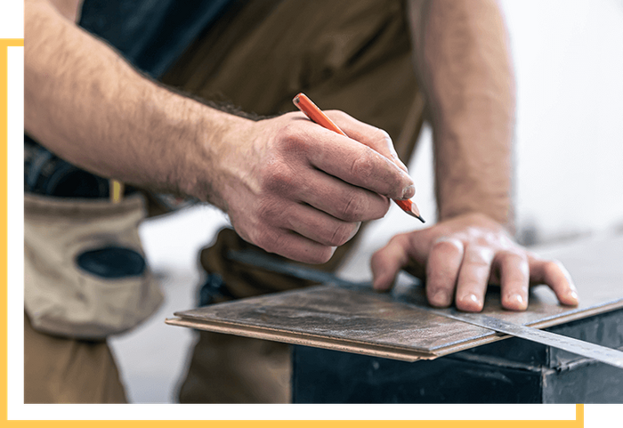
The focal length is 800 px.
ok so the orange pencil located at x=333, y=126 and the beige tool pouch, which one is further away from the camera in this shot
the beige tool pouch
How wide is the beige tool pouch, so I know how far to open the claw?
153 millimeters
